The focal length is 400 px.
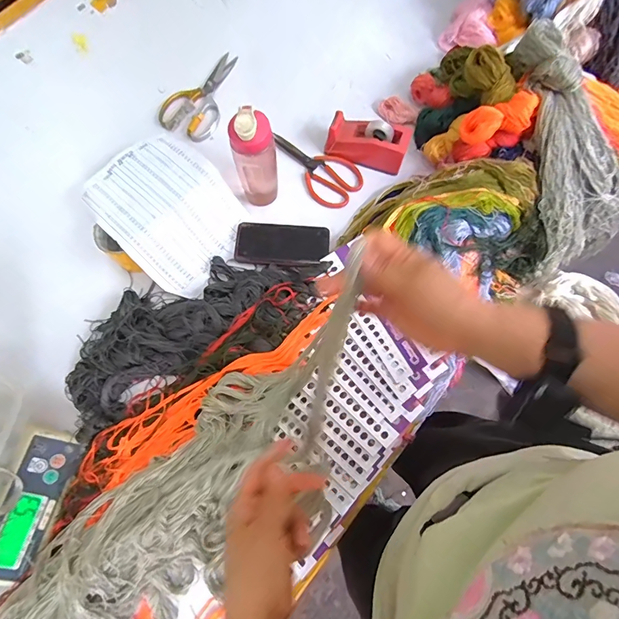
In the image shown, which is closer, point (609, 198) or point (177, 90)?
point (609, 198)

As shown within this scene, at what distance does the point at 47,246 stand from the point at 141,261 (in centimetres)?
22.6

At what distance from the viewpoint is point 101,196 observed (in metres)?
0.671

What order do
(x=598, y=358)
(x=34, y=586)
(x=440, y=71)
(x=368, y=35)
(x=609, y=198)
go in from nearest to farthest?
(x=598, y=358), (x=34, y=586), (x=609, y=198), (x=440, y=71), (x=368, y=35)

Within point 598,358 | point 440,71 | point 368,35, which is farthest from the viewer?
point 368,35

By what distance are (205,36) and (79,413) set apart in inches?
32.25

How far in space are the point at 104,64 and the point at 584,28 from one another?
37.55 inches

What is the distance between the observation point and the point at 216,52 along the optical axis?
86.2cm

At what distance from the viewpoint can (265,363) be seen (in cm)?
62.0

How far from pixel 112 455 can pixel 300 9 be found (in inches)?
39.76

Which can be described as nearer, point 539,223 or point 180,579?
point 180,579

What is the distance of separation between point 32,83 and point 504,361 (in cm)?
103.9

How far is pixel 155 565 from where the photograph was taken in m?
0.552

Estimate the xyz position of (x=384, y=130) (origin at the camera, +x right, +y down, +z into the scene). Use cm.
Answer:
(13.7, -32.6, 72.2)

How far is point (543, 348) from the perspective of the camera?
0.320 m

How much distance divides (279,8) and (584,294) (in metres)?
1.188

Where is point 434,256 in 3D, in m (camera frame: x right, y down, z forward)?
(0.197, -0.084, 0.628)

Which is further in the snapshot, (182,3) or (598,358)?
(182,3)

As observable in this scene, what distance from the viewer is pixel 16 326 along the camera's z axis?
679mm

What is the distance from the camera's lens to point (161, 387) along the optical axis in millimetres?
640

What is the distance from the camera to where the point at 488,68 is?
665mm

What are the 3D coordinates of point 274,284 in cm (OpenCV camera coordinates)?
(-5.9, -4.3, 67.3)

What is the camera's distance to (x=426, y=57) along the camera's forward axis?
0.880 meters
